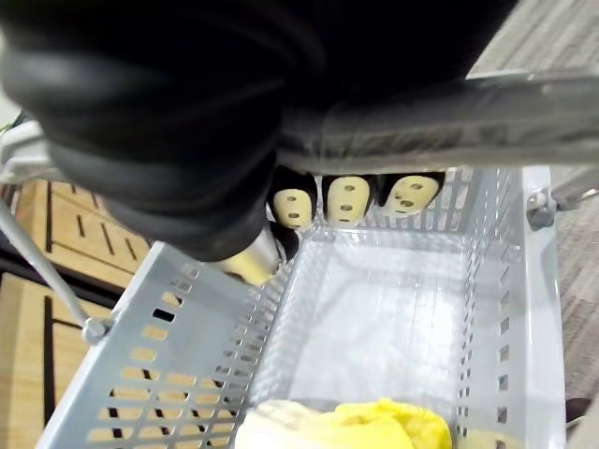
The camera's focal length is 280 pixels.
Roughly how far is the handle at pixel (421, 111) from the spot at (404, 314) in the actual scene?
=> 31.7 centimetres.
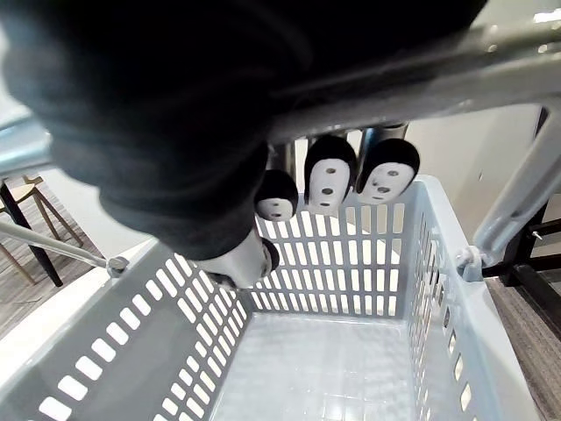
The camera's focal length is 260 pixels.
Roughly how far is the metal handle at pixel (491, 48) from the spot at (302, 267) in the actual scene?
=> 31.2 centimetres.
